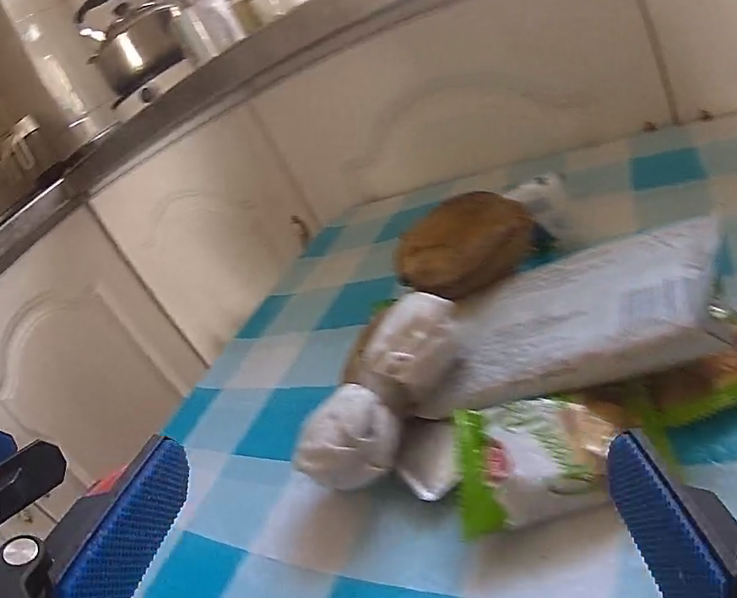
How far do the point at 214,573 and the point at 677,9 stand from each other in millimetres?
492

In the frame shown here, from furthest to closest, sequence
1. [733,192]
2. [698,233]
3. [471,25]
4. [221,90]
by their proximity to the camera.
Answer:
[221,90] → [471,25] → [733,192] → [698,233]

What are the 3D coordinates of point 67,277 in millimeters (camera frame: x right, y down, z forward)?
(-487, -34, 743)

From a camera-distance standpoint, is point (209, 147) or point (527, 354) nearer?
point (527, 354)

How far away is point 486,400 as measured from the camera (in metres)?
0.211

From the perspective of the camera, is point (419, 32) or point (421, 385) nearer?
point (421, 385)

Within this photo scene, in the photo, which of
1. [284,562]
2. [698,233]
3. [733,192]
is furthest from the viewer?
[733,192]

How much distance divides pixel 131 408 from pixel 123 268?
0.239m

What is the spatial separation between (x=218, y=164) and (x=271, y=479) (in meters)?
0.451

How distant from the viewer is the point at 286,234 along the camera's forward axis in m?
0.641

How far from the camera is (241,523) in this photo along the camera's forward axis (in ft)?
0.807

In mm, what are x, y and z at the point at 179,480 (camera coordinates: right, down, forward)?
(-42, 40, 105)

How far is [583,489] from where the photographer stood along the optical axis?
0.159 metres

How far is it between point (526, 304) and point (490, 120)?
10.57 inches

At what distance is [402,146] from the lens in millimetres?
500

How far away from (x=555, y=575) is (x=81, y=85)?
50.55 inches

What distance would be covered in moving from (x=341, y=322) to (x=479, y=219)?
0.130 metres

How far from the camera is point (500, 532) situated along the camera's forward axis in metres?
0.178

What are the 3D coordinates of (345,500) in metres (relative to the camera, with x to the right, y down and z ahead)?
(-0.011, 0.094, 0.230)

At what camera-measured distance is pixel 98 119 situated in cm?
105.9

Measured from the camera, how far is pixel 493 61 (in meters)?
0.408

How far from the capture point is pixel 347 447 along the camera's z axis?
0.662 ft

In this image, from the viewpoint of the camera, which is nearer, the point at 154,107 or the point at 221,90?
the point at 221,90
